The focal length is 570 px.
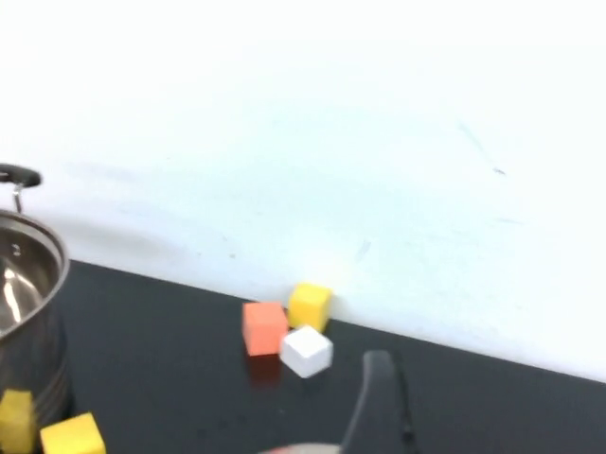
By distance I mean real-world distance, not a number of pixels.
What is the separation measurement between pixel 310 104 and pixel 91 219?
0.298 m

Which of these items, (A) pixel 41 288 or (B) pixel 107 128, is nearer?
(A) pixel 41 288

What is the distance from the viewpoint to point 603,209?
18.72 inches

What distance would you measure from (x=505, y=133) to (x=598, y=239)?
122 mm

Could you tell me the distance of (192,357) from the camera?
530 mm

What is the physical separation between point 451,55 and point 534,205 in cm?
14.6

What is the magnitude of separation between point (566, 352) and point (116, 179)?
48.4 cm

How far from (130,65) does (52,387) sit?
11.89 inches

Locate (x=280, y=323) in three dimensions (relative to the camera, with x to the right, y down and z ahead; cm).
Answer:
(-1.9, 7.8, 53.2)

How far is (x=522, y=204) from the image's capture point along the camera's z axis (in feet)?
1.625

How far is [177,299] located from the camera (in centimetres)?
60.8

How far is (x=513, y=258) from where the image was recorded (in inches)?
20.45

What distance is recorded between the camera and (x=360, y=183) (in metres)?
0.534

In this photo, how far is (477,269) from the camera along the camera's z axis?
535 mm

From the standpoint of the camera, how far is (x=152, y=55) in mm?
541

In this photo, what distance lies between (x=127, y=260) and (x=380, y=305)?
0.964 ft

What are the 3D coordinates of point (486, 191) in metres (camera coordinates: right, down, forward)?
(0.160, -0.042, 0.500)

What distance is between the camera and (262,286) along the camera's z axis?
619mm

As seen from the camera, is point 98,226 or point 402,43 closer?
point 402,43

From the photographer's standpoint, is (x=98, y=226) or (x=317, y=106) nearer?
(x=317, y=106)

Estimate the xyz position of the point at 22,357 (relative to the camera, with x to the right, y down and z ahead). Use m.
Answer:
(-0.190, 0.081, 0.396)
